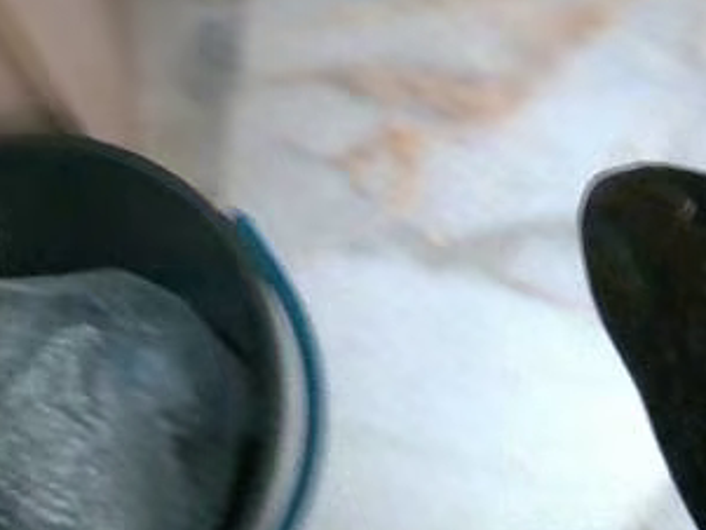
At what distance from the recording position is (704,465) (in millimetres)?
89

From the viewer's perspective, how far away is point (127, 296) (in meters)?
0.67

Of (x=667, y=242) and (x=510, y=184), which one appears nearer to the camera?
(x=667, y=242)

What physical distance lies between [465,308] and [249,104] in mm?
250

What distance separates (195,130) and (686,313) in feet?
2.46

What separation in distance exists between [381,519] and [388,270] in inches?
7.47

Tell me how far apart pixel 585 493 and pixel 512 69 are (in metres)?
0.35

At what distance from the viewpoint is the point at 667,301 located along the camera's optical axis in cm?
9.0

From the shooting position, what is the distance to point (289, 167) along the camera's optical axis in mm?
799

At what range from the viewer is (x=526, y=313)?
0.76 metres

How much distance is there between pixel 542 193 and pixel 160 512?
15.52 inches

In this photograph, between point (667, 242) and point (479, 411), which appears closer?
point (667, 242)

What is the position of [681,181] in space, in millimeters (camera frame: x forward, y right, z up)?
(92, 30, 8)

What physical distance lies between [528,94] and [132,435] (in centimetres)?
43.2

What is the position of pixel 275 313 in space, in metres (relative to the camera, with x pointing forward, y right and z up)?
(0.494, -0.042, -0.025)

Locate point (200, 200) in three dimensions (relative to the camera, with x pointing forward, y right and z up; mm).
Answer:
(472, -78, 32)

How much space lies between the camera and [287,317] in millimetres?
500

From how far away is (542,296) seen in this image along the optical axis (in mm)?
767

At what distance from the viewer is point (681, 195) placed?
0.09 meters

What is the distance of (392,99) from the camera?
81.6 cm
